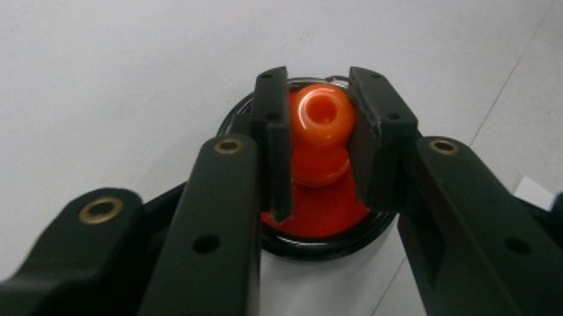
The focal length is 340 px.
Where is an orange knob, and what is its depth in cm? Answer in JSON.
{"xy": [323, 110], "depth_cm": 10.5}
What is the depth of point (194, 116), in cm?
13.7
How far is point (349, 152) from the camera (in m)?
0.10
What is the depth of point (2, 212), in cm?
11.6
